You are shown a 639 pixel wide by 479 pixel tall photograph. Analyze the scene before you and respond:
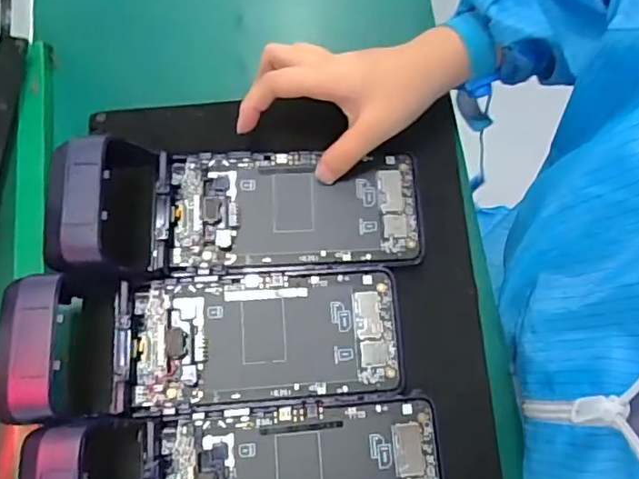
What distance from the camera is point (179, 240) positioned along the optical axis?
14.52 inches

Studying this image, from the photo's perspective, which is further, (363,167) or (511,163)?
(511,163)

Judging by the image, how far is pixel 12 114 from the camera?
0.407 metres

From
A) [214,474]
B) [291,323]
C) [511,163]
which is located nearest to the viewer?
[214,474]

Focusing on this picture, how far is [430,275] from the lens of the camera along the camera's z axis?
362mm

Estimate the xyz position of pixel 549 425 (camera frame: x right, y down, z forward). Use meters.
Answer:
(0.109, 0.089, 0.263)

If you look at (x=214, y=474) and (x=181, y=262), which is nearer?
(x=214, y=474)

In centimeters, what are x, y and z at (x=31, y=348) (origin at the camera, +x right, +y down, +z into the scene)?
(-15.0, 5.7, 31.3)

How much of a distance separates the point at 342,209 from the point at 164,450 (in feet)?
0.583

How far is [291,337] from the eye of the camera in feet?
1.150

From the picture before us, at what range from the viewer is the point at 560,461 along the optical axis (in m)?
0.252

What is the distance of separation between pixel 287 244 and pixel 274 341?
2.43 inches

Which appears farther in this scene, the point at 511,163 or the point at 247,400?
the point at 511,163

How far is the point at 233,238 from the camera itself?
0.368m

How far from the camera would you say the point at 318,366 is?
1.128 ft

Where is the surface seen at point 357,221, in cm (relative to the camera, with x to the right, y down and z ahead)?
(2.5, -1.1, 37.2)

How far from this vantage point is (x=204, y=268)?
1.196ft

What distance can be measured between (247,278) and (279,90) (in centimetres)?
11.8

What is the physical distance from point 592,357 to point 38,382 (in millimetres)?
274

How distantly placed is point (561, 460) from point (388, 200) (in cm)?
18.7

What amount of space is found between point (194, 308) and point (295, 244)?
0.073 m

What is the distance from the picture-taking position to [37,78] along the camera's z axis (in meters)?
0.413

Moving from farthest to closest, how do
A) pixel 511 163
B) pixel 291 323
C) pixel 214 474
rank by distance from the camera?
pixel 511 163 → pixel 291 323 → pixel 214 474
